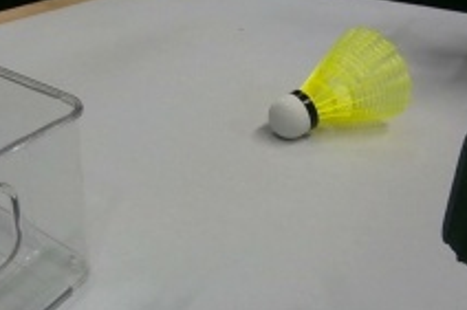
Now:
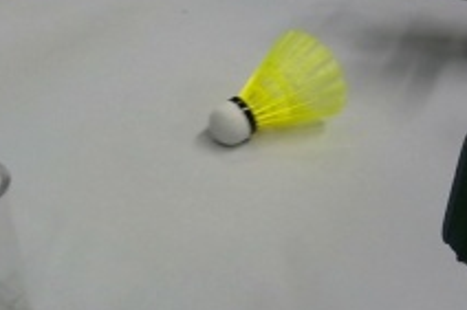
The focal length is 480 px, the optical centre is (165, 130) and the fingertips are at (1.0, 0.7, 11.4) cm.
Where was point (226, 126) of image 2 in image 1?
[286, 118]
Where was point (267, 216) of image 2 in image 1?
[329, 203]
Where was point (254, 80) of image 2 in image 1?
[315, 74]
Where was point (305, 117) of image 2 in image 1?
[367, 114]
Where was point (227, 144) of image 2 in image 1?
[287, 137]
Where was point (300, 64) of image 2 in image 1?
[363, 58]
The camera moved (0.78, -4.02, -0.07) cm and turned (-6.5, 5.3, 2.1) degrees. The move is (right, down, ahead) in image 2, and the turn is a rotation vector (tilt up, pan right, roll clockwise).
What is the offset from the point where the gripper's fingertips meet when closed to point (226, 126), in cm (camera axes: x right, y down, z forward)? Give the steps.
Match in image 1: (286, 118)
Lens distortion: small
With the camera's turn undone = (286, 118) rotated by (6.5, -5.3, -2.1) degrees = (239, 60)
Parallax in y = 60 - 126 = -66 px
Pixels from centre = 60 - 130 = -70 px
Depth = (focal length * move down - pixels from centre * move ahead) / parallax = (480 * (-4.02) - (-70) * (-0.07)) / (-66) = (-1929.6 - 4.9) / (-66) = -1934.5 / (-66) = 29.3 cm
Right of the camera = (x - centre x) * depth / focal length = (226 - 165) * 29.3 / 480 = 3.7 cm
Down from the camera = (y - centre y) * depth / focal length = (126 - 130) * 29.3 / 480 = -0.2 cm
Offset = (right, down, depth) - fingertips = (3.7, -0.2, 29.3) - (1.0, 0.7, 11.4) = (2.7, -0.9, 17.9) cm
Would the fingertips close on that exact spot? no
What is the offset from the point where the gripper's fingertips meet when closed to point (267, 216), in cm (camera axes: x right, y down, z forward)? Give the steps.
Match in image 1: (329, 203)
Lens distortion: small
With the camera's turn undone = (329, 203) rotated by (6.5, -5.3, -2.1) degrees = (281, 142)
Parallax in y = 142 - 216 = -74 px
Pixels from centre = 142 - 130 = 12 px
Depth = (focal length * move down - pixels from centre * move ahead) / parallax = (480 * (-4.02) - 12 * (-0.07)) / (-74) = (-1929.6 - (-0.84)) / (-74) = -1928.76 / (-74) = 26.1 cm
Right of the camera = (x - centre x) * depth / focal length = (267 - 165) * 26.1 / 480 = 5.5 cm
Down from the camera = (y - centre y) * depth / focal length = (216 - 130) * 26.1 / 480 = 4.7 cm
Offset = (right, down, depth) - fingertips = (5.5, 4.7, 26.1) - (1.0, 0.7, 11.4) = (4.5, 4.0, 14.7) cm
Would the fingertips close on that exact spot? no
